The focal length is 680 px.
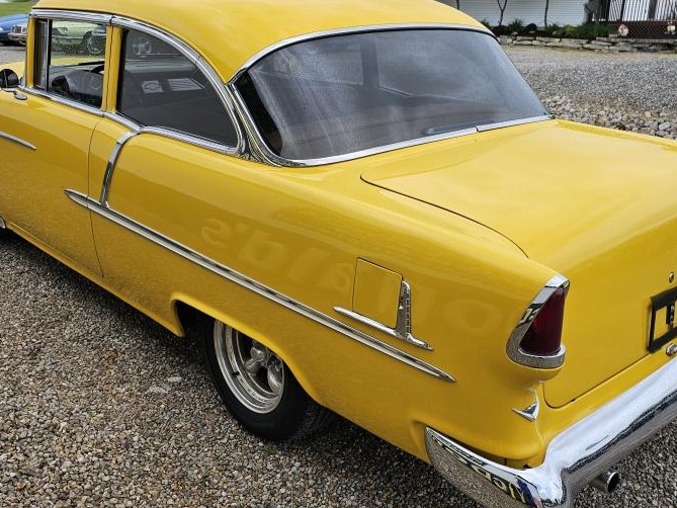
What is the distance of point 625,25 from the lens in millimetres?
24758

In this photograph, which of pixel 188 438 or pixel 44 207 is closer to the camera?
pixel 188 438

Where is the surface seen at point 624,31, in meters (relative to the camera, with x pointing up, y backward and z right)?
(7.96, -23.92, 10.27)

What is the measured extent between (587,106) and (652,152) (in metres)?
7.67

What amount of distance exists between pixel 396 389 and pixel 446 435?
0.67 feet

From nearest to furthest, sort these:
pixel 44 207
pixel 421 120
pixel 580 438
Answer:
1. pixel 580 438
2. pixel 421 120
3. pixel 44 207

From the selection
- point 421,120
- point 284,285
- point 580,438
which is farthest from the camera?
point 421,120

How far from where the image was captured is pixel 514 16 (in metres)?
33.6

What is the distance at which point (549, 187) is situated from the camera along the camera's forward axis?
219 cm

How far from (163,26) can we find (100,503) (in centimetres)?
191

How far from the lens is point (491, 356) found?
68.8 inches

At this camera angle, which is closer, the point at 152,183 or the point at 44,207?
the point at 152,183

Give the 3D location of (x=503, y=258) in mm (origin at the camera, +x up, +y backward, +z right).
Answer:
(-12, -1732, 428)

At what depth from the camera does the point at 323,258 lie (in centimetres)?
212

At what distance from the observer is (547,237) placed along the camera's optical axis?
188 cm

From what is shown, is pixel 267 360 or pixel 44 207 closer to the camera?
pixel 267 360

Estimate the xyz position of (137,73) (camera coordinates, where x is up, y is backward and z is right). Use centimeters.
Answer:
(82, -313, -91)

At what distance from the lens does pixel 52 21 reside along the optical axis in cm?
377

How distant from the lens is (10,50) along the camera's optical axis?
19817 millimetres

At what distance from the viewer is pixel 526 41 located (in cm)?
2620

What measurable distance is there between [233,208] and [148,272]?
77 centimetres

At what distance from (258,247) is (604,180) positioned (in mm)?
1202

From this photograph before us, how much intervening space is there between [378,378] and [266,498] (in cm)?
78
